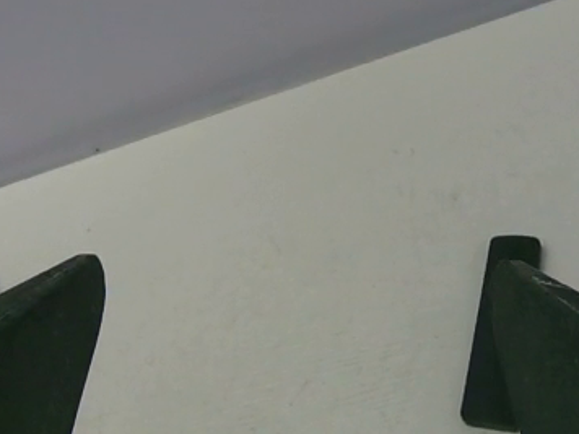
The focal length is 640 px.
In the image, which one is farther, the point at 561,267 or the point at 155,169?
the point at 155,169

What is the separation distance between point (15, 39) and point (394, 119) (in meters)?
0.455

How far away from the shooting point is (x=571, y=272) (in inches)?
17.91

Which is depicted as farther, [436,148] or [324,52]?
[324,52]

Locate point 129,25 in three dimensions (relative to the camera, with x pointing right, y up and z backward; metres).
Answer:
(-0.185, 0.222, -0.737)

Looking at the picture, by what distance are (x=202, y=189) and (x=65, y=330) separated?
1.849 ft

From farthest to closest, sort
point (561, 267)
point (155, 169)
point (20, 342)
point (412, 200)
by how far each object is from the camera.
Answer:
point (155, 169)
point (412, 200)
point (561, 267)
point (20, 342)

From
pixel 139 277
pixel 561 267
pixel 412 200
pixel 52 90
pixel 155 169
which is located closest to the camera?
pixel 561 267

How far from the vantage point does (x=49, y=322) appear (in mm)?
120

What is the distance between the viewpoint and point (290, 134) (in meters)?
0.691

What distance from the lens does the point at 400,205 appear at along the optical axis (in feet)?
1.843

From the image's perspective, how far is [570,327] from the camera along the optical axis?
10.5 centimetres

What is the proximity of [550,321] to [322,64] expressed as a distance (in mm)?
699

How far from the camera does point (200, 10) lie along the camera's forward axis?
2.378ft

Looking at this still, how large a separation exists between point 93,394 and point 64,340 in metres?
0.469

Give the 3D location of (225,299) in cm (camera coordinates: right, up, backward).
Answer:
(-5.6, -7.3, -57.1)

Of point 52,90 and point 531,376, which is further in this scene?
point 52,90

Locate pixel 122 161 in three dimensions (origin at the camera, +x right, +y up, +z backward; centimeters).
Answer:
(-20.3, 6.8, -78.4)

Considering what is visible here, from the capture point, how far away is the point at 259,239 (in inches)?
23.77

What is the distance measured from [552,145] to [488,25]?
203 millimetres

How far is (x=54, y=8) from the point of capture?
72.1cm

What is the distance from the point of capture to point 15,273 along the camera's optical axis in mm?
721

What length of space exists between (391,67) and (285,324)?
32.6 centimetres
